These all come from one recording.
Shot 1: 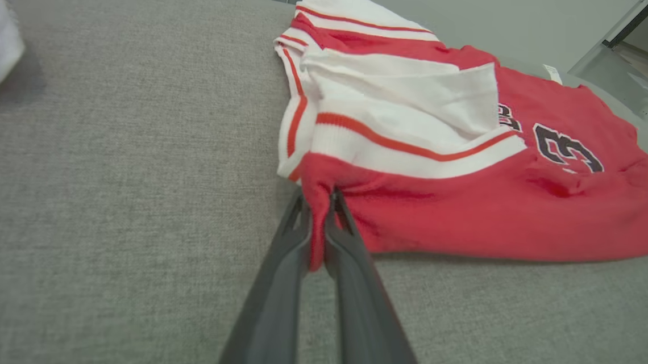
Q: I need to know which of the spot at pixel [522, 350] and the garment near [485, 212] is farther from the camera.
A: The garment near [485, 212].
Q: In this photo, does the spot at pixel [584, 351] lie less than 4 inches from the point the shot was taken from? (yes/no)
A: No.
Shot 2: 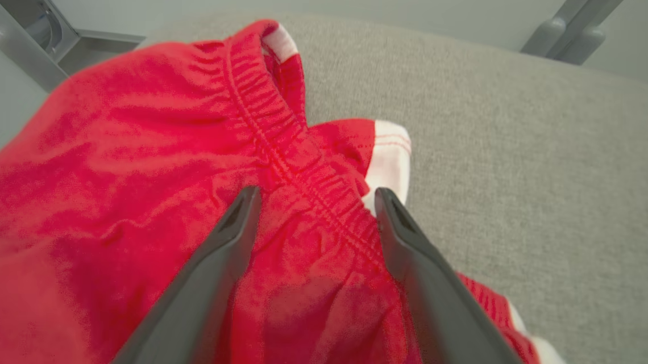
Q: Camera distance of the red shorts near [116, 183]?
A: About 4.1 inches.
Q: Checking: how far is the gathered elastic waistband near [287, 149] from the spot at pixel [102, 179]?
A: About 2.9 inches.
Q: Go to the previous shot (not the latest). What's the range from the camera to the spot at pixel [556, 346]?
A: About 5.3 inches.
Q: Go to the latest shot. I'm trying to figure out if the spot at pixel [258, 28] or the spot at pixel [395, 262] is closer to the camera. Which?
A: The spot at pixel [395, 262].
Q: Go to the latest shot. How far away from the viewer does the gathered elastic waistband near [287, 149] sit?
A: About 4.5 inches.
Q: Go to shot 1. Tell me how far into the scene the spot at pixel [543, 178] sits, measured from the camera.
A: About 7.4 inches.
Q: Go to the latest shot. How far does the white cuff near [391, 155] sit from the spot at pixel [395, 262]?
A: About 2.2 inches.
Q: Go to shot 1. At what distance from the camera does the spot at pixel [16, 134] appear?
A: About 4.3 inches.
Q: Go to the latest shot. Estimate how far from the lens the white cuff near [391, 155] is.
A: About 5.0 inches.
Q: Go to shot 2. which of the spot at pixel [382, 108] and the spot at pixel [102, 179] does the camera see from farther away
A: The spot at pixel [382, 108].
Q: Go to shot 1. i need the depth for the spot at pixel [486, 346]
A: About 4.9 inches.
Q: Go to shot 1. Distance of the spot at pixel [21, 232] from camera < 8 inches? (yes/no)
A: Yes.
